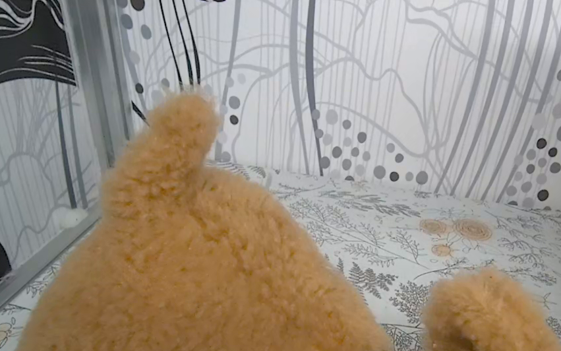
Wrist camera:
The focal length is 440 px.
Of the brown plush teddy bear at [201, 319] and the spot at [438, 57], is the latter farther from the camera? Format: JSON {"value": true}
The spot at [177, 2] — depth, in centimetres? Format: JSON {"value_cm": 50.1}
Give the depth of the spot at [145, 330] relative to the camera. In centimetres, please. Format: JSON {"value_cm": 15.0}
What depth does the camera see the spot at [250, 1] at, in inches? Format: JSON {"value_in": 18.9}
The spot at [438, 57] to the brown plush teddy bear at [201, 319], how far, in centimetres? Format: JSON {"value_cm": 38.5}
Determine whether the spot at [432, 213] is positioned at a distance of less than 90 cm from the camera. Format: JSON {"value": true}
